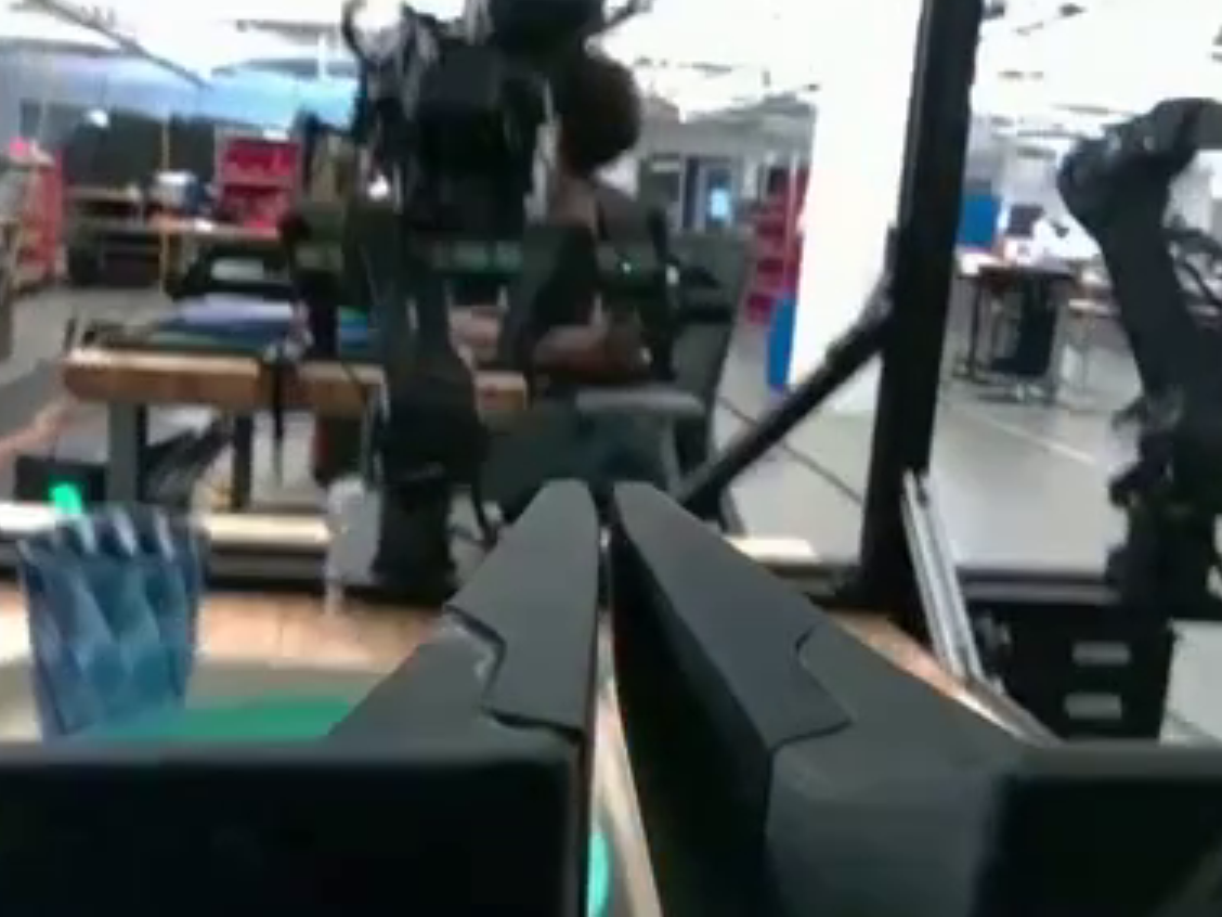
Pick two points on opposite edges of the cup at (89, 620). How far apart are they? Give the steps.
Real size ≈ 7.7 cm
Edge pixels: (29, 629), (200, 606)
Size in pixels = √((200 − 29)² + (629 − 606)²) = 173 px
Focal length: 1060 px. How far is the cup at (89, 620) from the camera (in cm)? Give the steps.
Distance = focal length × real size ÷ size in pixels = 1060 × 7.7 ÷ 173 = 47.2 cm
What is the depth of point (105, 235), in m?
5.426
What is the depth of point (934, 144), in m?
0.755
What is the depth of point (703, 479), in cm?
78.0
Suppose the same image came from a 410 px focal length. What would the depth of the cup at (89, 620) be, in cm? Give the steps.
Distance = focal length × real size ÷ size in pixels = 410 × 7.7 ÷ 173 = 18.2 cm
